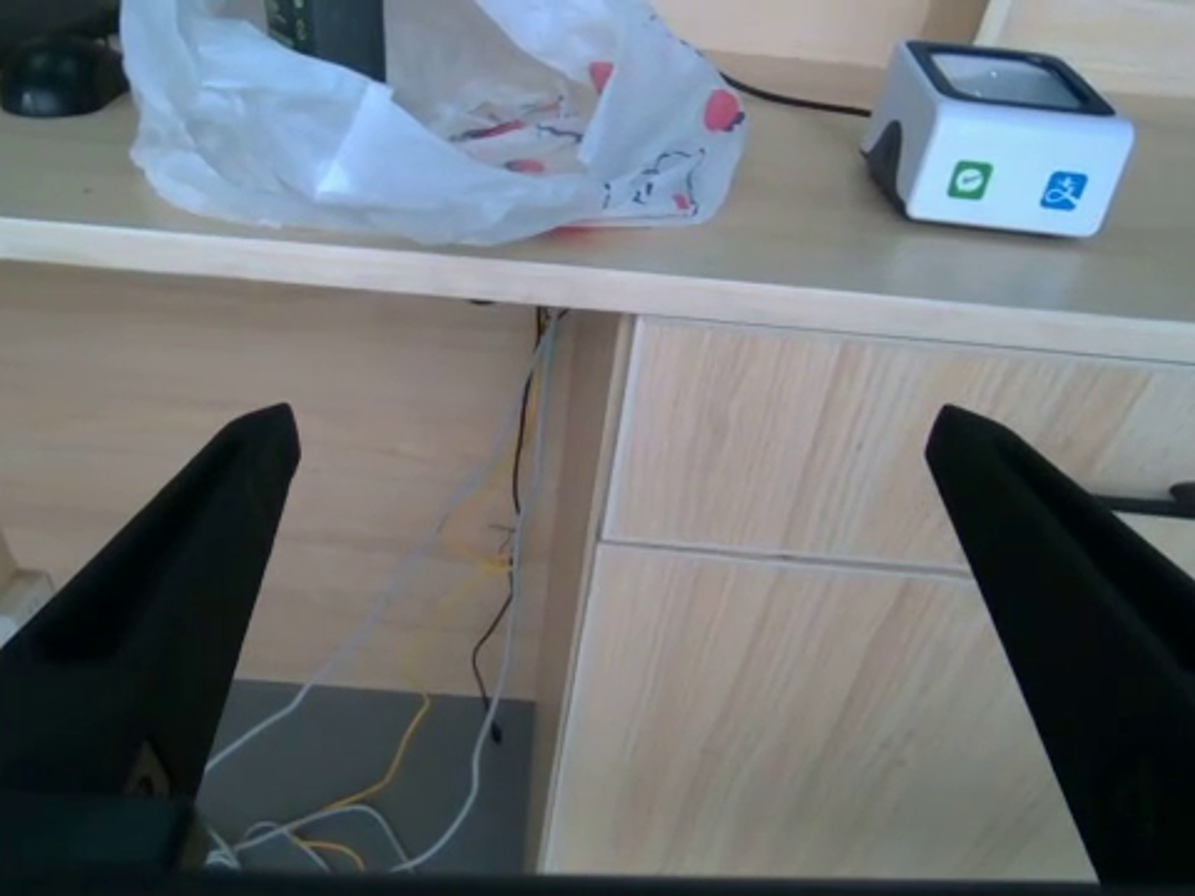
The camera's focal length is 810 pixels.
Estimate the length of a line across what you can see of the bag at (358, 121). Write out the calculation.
True span ≈ 28.4 cm
Opposite edges: (140, 121), (743, 121)
Span in the image = 743 − 140 = 603 px
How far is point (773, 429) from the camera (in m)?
0.381
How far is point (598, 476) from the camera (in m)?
0.406
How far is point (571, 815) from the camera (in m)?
0.565
